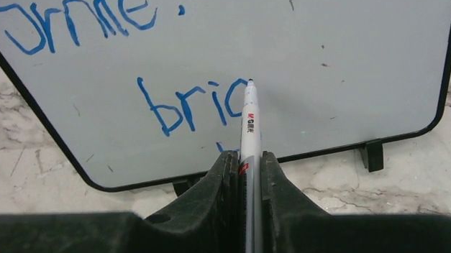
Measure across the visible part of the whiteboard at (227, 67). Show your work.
Actual size ≈ 30.3 cm
Opposite edges: (2, 67), (449, 67)
Size in the image = 449 - 2 = 447 px
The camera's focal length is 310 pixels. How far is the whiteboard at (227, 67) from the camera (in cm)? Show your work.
Depth = focal length × actual size / size in the image = 310 × 30.3 / 447 = 21.0 cm
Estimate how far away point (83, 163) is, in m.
0.248
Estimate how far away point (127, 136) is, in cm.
23.7
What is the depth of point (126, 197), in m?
0.287
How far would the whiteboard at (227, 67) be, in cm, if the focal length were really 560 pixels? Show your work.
Depth = focal length × actual size / size in the image = 560 × 30.3 / 447 = 38.0 cm
